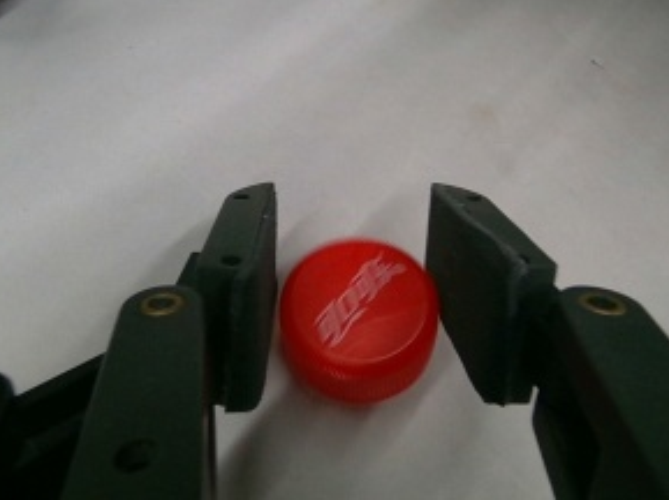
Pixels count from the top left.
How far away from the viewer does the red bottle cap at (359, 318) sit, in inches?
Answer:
about 3.6 inches
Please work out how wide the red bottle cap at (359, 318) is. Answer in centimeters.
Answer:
about 2.8 centimeters
